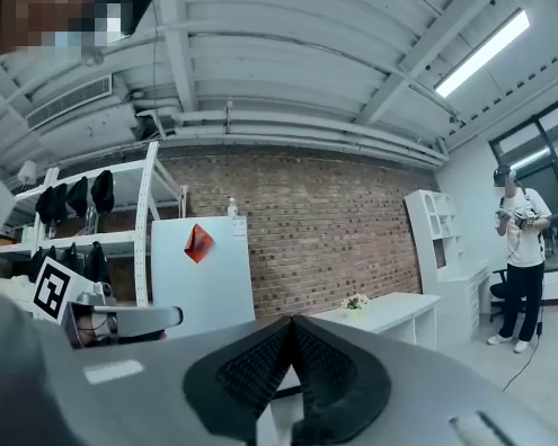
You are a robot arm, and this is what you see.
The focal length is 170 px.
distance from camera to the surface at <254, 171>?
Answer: approximately 1683 millimeters
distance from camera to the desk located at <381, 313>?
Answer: approximately 1076 millimeters
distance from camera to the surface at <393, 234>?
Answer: approximately 1802 millimeters
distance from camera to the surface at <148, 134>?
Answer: approximately 1536 millimeters
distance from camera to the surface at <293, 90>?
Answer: approximately 1504 millimeters
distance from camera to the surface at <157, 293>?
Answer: approximately 721 millimeters
